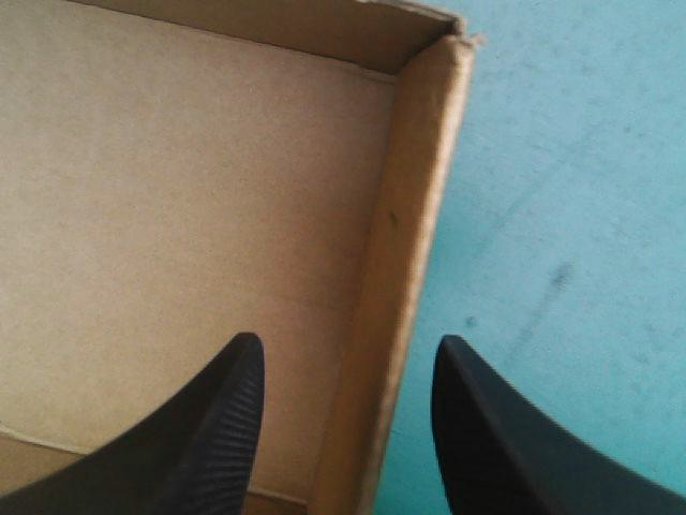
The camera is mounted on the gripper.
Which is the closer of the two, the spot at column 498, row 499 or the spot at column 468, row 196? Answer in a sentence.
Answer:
The spot at column 498, row 499 is closer.
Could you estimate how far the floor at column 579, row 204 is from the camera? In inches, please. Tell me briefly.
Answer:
Looks like 7.7 in.
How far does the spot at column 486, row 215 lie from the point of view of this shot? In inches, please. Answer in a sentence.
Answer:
The depth is 7.8 in.
